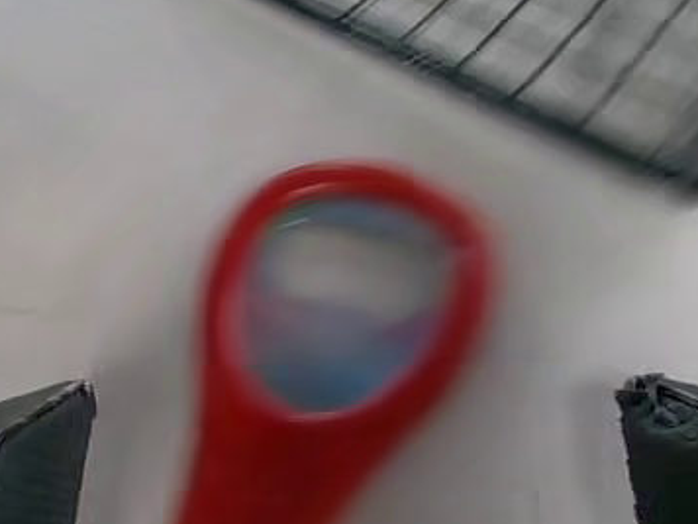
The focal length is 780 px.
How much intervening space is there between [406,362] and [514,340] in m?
0.016

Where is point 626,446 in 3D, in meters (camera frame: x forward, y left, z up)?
(0.093, -0.033, -0.022)

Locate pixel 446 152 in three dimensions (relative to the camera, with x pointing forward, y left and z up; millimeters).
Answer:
(127, -15, 17)

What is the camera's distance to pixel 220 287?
113mm

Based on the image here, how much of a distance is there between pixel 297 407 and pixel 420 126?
2.12 inches

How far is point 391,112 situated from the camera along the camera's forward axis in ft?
0.431

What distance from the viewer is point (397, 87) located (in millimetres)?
134

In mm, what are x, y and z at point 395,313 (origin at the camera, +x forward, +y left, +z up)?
(111, -7, -7)

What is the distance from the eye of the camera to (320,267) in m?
0.116

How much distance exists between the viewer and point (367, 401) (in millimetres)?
102

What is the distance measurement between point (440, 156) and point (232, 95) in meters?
0.038

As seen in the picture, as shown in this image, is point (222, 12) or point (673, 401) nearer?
point (673, 401)

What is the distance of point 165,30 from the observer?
0.475 ft

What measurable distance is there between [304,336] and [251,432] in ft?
0.056

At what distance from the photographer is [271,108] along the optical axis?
13.3 cm

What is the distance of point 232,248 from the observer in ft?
0.383

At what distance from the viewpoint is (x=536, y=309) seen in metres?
0.113

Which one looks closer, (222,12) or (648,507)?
(648,507)

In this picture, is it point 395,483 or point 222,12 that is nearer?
point 395,483

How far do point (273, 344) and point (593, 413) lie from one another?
4.4 cm

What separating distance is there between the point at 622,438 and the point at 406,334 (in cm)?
3.1
